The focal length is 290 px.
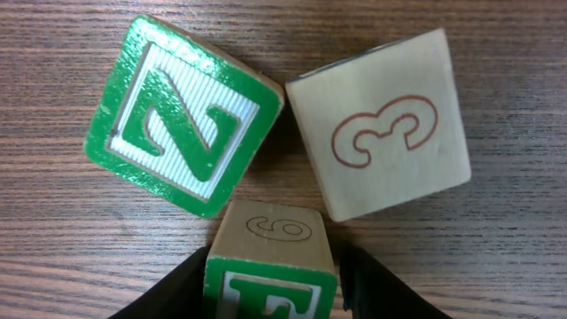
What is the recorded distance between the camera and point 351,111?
5.3 centimetres

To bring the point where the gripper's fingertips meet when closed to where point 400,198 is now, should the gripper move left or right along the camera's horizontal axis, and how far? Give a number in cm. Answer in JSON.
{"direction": "right", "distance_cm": 2.4}

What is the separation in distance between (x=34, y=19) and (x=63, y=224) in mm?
63

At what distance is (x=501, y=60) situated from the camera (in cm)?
7.8

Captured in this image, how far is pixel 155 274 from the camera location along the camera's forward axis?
0.330 ft

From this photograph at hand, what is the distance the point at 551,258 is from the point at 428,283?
0.135 feet

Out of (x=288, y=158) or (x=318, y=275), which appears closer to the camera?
(x=318, y=275)

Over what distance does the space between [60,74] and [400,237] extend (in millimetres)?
114

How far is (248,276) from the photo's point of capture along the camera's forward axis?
0.064 metres

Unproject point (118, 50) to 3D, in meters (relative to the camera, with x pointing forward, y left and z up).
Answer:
(0.079, 0.046, 0.030)

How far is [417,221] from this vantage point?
0.305 feet

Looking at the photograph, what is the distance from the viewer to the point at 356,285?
0.084 m

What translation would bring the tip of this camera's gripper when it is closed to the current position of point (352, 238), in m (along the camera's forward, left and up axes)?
(0.000, -0.024, 0.008)

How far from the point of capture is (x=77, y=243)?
9.7 centimetres

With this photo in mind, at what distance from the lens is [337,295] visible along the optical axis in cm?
10.2

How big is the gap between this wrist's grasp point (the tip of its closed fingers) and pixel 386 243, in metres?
0.036

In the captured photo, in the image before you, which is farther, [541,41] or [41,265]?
[41,265]

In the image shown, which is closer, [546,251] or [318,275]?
[318,275]

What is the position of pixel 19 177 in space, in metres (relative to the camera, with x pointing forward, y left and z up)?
(0.091, 0.085, -0.006)

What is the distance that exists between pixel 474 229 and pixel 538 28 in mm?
60

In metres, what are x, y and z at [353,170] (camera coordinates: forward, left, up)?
(0.056, -0.014, -0.002)

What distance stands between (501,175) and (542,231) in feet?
0.087

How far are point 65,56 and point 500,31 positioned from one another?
11.9cm

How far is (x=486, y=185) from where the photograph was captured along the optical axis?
89mm
